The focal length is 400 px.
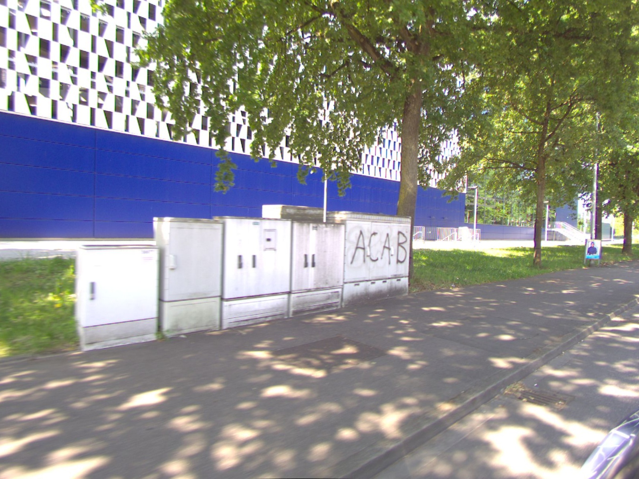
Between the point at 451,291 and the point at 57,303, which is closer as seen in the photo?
the point at 57,303

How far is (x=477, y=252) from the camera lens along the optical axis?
20.7m

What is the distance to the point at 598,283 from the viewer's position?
12.2 metres

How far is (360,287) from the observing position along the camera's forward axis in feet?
23.6

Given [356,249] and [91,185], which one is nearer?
[356,249]

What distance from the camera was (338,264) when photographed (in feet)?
22.2

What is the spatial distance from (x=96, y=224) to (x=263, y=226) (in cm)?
1478

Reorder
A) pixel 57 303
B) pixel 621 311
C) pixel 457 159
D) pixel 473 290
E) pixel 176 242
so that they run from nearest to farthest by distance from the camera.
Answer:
pixel 57 303 < pixel 176 242 < pixel 621 311 < pixel 473 290 < pixel 457 159

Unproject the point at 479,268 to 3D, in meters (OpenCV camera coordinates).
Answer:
(5.64, 0.98, 14.22)

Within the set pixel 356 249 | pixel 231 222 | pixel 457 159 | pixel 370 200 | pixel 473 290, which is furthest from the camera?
pixel 370 200

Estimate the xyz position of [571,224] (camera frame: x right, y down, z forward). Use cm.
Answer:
(3748, -217, 6041)

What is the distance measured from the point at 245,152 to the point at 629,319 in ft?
61.9

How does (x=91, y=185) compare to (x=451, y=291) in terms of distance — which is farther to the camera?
(x=91, y=185)

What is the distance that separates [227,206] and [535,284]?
1571cm

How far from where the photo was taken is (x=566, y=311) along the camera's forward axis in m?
7.42

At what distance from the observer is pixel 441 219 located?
126 ft

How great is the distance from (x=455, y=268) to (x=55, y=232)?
16041 millimetres

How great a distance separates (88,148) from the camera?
16.9m

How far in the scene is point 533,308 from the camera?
760 centimetres

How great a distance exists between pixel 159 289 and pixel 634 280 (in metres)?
14.8

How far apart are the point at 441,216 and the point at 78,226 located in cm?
3094

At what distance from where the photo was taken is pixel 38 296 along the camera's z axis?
5445 mm

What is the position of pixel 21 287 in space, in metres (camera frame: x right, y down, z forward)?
(-4.76, 0.74, 6.18)
